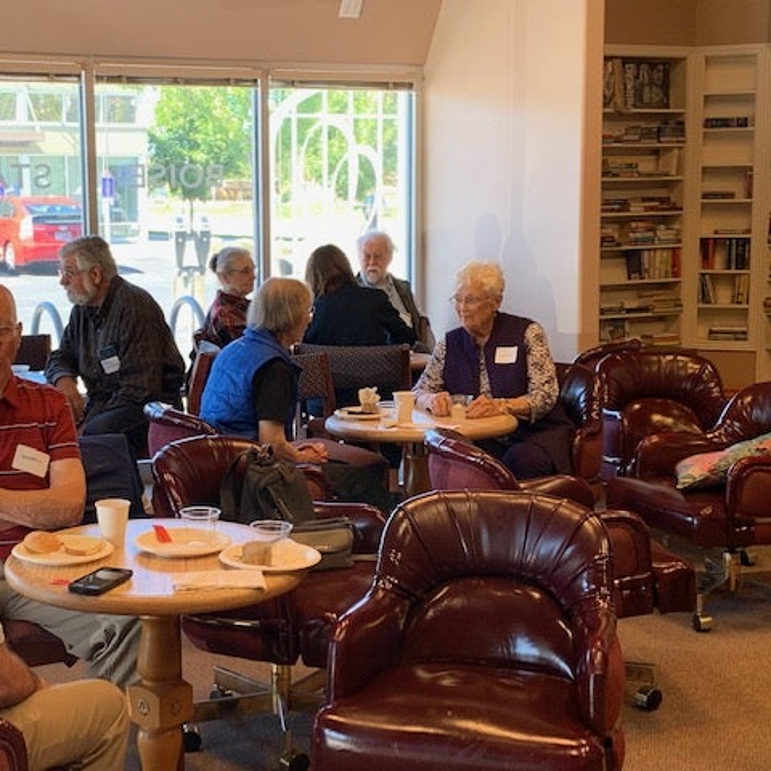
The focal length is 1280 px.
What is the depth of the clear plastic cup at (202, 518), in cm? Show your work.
Opposite edges: (178, 512), (220, 518)
True size ≈ 11.4 cm
Apparent size = √((220 - 178)² + (518 - 512)²) = 42 px
Depth = focal length × true size / apparent size = 1280 × 11.4 / 42 = 347.4 cm
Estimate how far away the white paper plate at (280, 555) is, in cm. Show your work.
Opposite edges: (219, 561), (319, 553)
True size ≈ 24.7 cm
Apparent size = √((319 - 219)² + (561 - 553)²) = 100 px
Depth = focal length × true size / apparent size = 1280 × 24.7 / 100 = 316.2 cm
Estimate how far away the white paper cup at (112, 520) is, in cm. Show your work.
Opposite edges: (117, 498), (117, 548)
True size ≈ 13.0 cm
Apparent size = 548 - 498 = 50 px
Depth = focal length × true size / apparent size = 1280 × 13.0 / 50 = 332.8 cm
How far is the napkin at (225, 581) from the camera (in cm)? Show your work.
Opposite edges: (172, 580), (265, 579)
True size ≈ 21.7 cm
Apparent size = √((265 - 172)² + (580 - 579)²) = 93 px
Depth = focal length × true size / apparent size = 1280 × 21.7 / 93 = 298.7 cm
